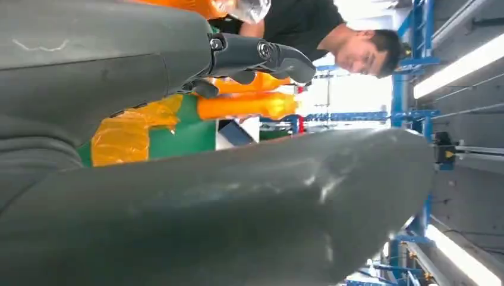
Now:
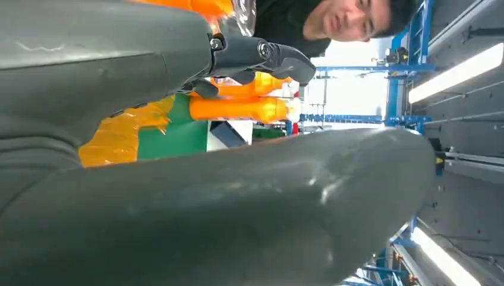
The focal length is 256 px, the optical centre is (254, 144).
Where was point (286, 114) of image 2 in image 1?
[295, 109]
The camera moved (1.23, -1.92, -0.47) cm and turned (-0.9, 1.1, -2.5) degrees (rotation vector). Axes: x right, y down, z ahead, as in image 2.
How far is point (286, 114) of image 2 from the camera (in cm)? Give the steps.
In image 1: (295, 109)
Lens distortion: small
Corrected for the turn = (295, 109) rotated by (0.9, -1.1, 2.5) degrees = (292, 107)
Disparity in y = 107 - 114 = -7 px, too small to triangulate
Depth by eye ≈ 64.7 cm
